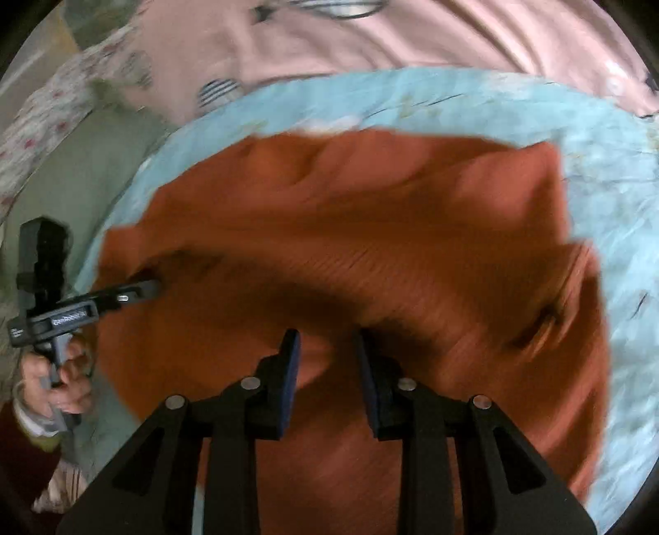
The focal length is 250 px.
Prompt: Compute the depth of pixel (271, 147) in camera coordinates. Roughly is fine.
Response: I'd say 22 cm.

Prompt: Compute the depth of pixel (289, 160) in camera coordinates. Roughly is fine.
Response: I'd say 20 cm.

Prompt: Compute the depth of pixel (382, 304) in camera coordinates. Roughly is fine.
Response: I'd say 12 cm.

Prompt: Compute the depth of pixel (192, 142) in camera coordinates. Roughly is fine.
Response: I'd say 36 cm.

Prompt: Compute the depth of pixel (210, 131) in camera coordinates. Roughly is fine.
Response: I'd say 34 cm.

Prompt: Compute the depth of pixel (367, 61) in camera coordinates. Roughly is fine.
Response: I'd say 24 cm.

